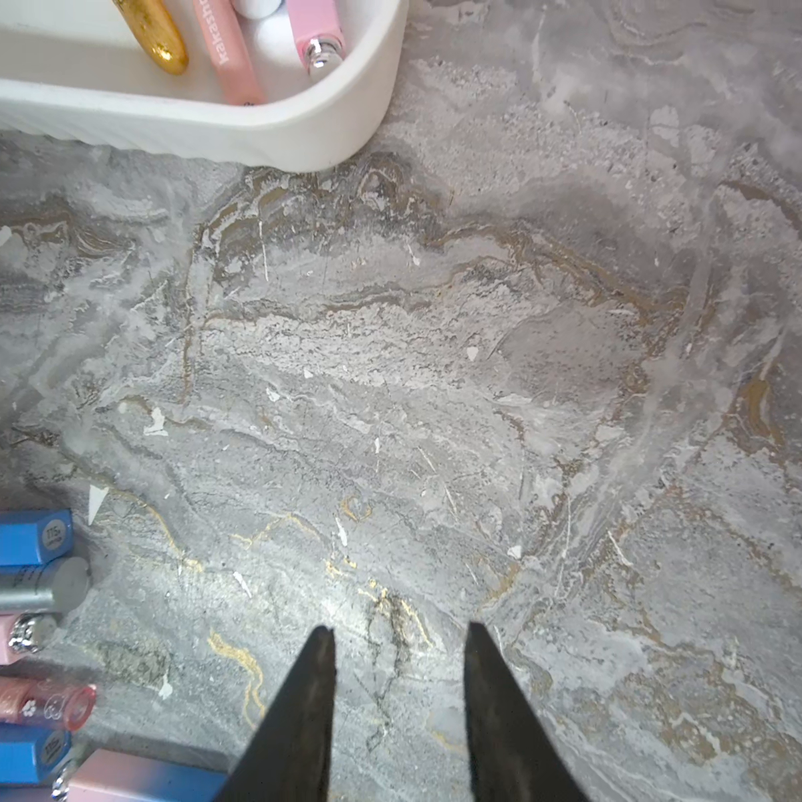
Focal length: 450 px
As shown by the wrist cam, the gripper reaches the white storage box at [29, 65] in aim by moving up.
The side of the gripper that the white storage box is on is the left.
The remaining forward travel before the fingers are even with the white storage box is twenty centimetres.
